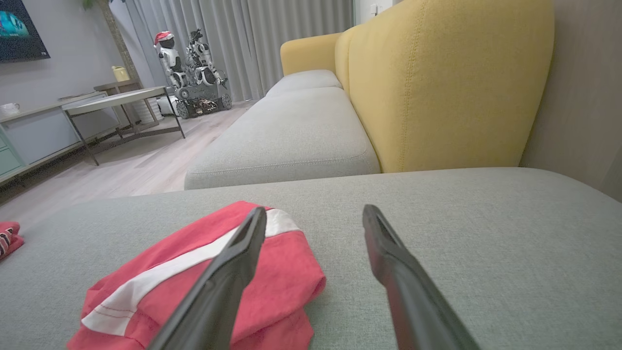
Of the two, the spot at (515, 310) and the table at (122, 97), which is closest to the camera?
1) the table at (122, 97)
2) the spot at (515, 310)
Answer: 2
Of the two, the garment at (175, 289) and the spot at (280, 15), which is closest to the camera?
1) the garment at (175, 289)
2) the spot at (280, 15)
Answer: 1
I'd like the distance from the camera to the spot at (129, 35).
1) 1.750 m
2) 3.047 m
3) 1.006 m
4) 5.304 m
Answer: 2
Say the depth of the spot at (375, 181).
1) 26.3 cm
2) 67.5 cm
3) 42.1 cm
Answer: 3
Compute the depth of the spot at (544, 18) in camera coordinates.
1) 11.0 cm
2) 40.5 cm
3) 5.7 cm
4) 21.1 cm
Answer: 2
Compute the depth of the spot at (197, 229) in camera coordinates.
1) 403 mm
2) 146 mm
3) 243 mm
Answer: 3
